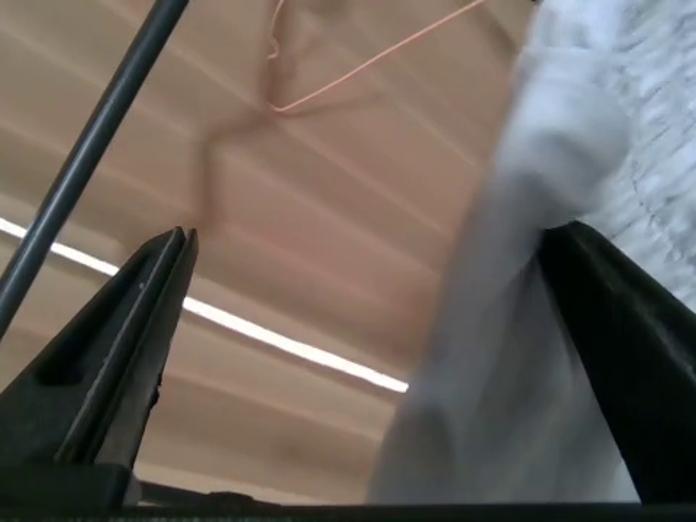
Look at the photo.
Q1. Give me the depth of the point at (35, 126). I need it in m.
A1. 0.496 m

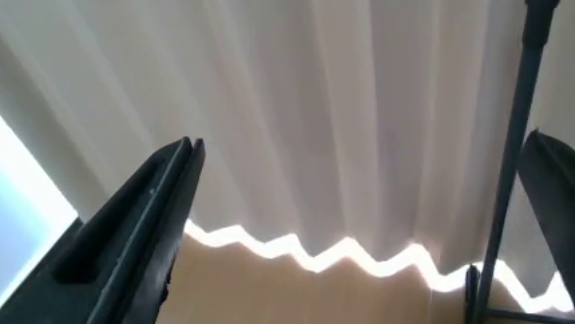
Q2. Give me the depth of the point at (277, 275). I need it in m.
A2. 1.236 m

